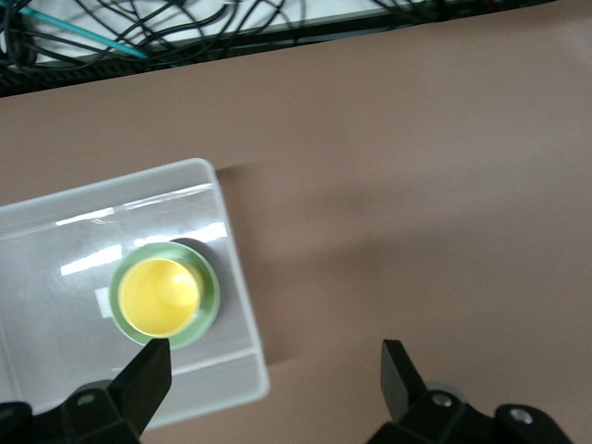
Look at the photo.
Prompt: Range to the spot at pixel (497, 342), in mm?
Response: The depth is 461 millimetres.

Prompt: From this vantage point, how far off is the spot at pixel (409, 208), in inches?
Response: 17.9 inches, roughly.

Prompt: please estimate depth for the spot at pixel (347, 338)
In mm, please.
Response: Roughly 450 millimetres from the viewpoint.

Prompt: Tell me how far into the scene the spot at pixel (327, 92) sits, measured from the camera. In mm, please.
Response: 448 millimetres, roughly.

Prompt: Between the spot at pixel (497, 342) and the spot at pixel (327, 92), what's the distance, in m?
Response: Just about 0.388 metres.

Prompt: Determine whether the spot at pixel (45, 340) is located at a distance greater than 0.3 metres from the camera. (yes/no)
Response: yes

